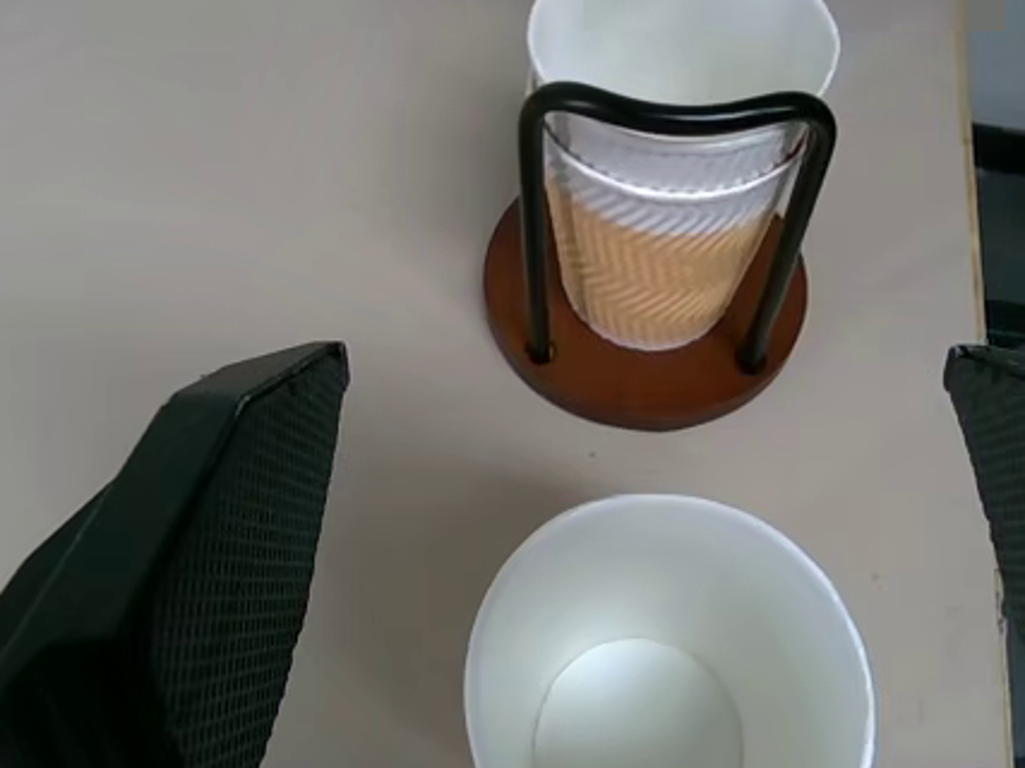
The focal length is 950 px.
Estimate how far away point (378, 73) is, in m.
0.368
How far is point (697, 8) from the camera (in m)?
0.251
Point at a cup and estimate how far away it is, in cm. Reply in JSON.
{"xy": [670, 694], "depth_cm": 25.3}
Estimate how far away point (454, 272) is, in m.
0.320
